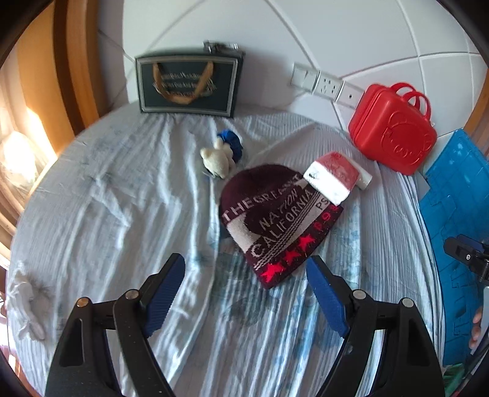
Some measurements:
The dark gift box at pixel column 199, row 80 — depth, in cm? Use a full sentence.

From the lens, the dark gift box at pixel column 199, row 80 is about 35.7 cm away.

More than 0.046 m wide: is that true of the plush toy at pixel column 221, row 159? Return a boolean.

True

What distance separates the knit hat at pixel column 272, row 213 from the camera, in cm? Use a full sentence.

The range from the camera to the knit hat at pixel column 272, row 213 is 27.7 cm.

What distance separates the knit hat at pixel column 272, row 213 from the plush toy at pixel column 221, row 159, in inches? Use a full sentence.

The vector from the knit hat at pixel column 272, row 213 to the plush toy at pixel column 221, row 159 has a length of 4.8 in.

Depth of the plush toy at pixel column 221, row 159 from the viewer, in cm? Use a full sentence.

The plush toy at pixel column 221, row 159 lies at roughly 30.3 cm from the camera.

